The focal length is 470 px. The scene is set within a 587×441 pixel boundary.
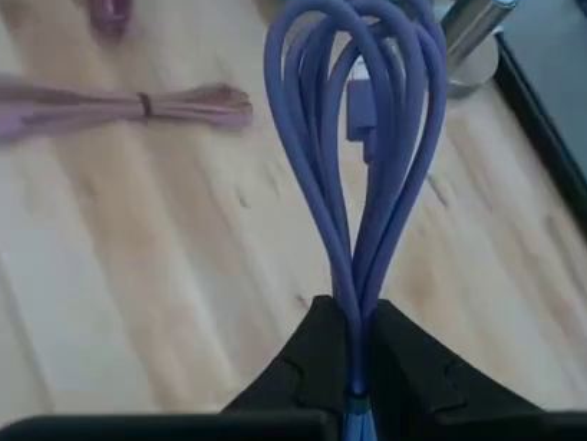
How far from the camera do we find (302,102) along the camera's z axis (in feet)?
0.311

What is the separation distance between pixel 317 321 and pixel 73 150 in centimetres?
23.0

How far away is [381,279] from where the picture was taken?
97 millimetres

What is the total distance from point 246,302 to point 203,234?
0.155 ft

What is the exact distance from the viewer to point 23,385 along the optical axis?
0.224 meters

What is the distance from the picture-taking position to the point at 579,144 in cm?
172.0

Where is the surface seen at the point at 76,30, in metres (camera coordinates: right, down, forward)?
(-0.134, -0.117, 0.298)

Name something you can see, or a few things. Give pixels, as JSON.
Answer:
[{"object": "purple cable", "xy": [355, 150]}]

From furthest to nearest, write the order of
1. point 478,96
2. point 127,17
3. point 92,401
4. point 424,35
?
point 478,96
point 127,17
point 92,401
point 424,35

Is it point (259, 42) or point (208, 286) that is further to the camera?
point (259, 42)

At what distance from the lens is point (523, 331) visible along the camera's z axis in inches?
13.06

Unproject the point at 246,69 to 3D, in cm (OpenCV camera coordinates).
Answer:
(-3.2, -10.4, 33.0)

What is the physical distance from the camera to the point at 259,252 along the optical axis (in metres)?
0.287

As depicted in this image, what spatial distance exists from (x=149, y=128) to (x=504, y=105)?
0.300 meters

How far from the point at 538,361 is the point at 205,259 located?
0.247 metres

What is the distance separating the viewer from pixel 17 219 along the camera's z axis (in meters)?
0.249

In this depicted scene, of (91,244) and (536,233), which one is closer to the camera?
(91,244)

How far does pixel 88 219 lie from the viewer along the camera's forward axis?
261 mm
